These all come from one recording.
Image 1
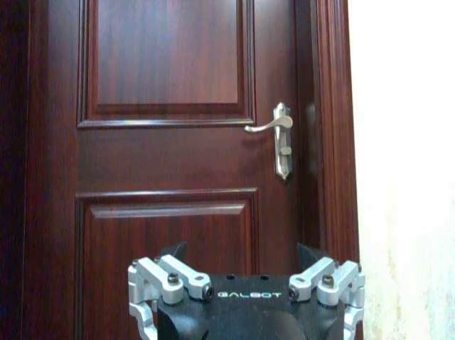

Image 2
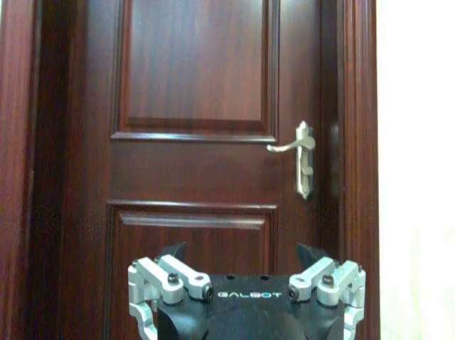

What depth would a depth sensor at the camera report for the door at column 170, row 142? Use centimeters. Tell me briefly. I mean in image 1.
The camera is 57.2 cm from the door at column 170, row 142.
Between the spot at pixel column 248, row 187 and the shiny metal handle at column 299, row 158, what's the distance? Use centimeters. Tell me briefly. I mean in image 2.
14.1 cm
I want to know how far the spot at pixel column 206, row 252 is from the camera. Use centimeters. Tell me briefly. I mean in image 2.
About 58.7 cm.
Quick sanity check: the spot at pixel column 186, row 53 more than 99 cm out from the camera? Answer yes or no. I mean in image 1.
No
